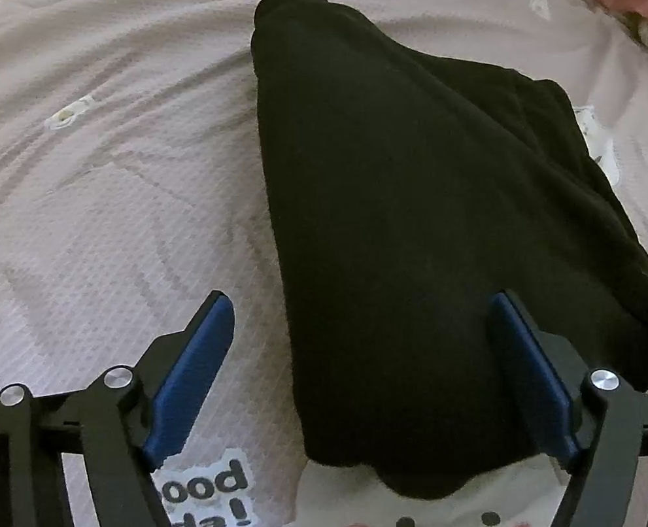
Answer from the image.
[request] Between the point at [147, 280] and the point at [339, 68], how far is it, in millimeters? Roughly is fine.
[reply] 125
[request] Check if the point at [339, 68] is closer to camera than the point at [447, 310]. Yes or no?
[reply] No.
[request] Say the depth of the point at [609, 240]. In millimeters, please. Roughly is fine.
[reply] 137
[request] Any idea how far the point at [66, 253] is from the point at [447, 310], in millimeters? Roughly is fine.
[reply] 167
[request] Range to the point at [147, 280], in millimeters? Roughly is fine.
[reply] 165
